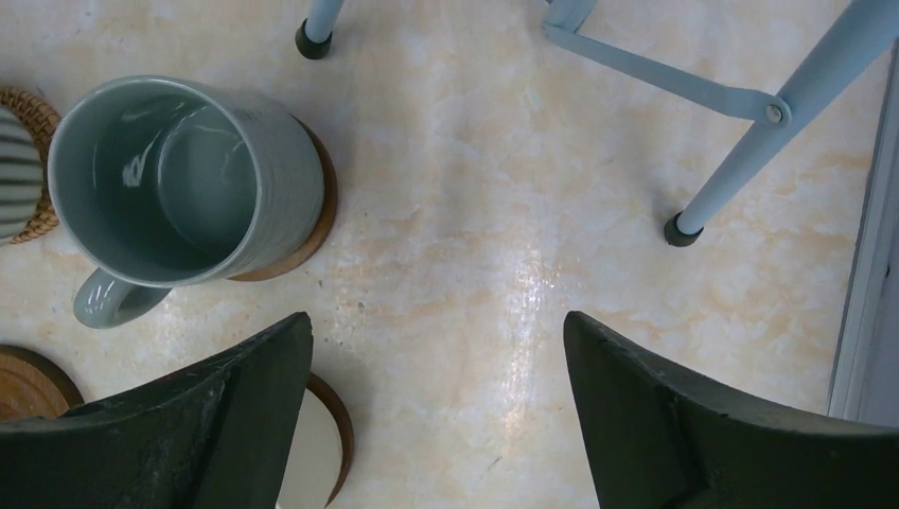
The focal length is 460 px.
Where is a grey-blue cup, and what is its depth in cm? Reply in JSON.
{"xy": [186, 164], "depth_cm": 26.8}
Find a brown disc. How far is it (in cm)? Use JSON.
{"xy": [38, 392], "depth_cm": 28.9}
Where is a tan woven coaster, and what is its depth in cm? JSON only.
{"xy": [38, 117], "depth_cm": 27.6}
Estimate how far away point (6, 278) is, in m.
0.292
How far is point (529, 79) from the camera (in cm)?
28.2
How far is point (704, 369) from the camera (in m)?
0.301
